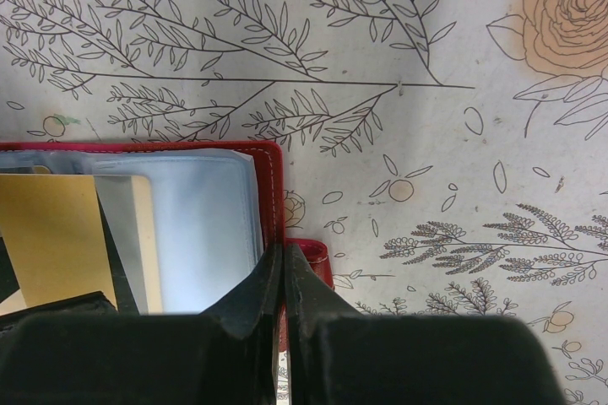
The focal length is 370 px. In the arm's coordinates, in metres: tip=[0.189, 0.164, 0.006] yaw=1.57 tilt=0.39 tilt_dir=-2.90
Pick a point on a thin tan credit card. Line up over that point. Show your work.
Thin tan credit card: at (44, 204)
Going straight down, the gripper lands at: (284, 245)
Offset right in the picture ≈ -0.088 m
Offset up in the picture ≈ 0.025 m
Picture right, in the arm's axes = (cos(yaw), sin(yaw)) = (cos(1.57), sin(1.57)) = (0.001, 1.000)
Picture up, in the arm's axes = (-sin(yaw), cos(yaw)) = (-1.000, 0.001)
Move = offset right * picture right + offset up * picture up = -0.088 * (0.001, 1.000) + 0.025 * (-1.000, 0.001) = (-0.025, -0.088) m
Target = tip + move = (0.189, 0.164) + (-0.025, -0.088) = (0.164, 0.076) m
Length of the move = sqrt((-0.025)^2 + (-0.088)^2) = 0.091 m
Lined up before moving (within 0.02 m)? 0.091 >= 0.02, so no
